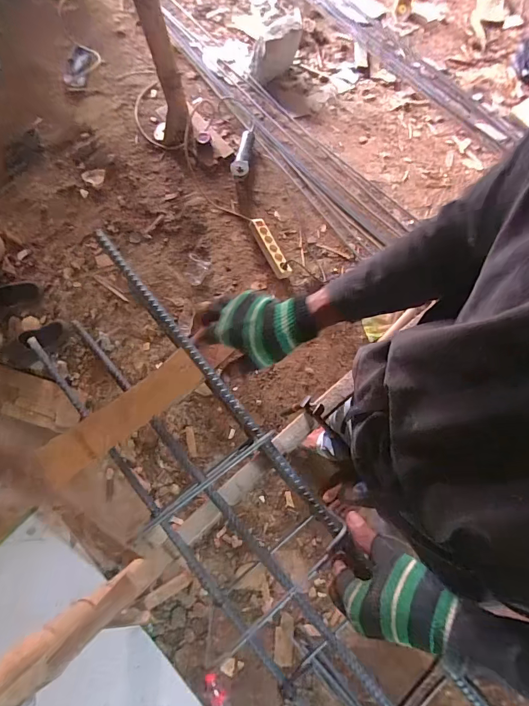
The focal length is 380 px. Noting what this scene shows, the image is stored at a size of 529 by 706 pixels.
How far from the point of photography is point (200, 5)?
1770 mm

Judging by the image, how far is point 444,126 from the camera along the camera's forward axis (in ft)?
5.388

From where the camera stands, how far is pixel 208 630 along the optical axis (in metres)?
1.263

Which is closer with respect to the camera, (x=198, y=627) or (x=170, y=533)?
(x=170, y=533)

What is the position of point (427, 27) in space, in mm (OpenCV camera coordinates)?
(790, -1586, 1820)

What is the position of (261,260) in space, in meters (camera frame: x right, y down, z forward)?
(-0.010, -0.363, 1.474)

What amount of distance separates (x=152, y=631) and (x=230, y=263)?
1303 mm

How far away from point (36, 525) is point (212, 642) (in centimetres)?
71.4

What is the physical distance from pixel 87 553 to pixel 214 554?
0.425m

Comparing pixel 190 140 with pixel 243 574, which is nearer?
pixel 243 574

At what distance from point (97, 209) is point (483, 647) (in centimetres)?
172.3

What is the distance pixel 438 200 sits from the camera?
1518mm

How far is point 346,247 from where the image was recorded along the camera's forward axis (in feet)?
4.846

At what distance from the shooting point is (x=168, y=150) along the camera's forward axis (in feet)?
5.158

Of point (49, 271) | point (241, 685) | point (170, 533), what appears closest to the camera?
point (170, 533)

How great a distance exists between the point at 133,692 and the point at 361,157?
2113mm

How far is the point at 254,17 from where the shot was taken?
1.816 m

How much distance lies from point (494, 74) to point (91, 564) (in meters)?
2.598

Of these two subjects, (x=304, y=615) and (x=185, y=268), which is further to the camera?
(x=185, y=268)

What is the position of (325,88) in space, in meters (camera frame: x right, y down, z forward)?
(0.281, -1.225, 1.727)

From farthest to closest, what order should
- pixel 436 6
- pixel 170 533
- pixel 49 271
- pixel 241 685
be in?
pixel 436 6 → pixel 49 271 → pixel 241 685 → pixel 170 533

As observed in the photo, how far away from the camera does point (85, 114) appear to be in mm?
1600

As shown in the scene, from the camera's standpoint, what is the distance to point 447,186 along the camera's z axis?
1.540 meters
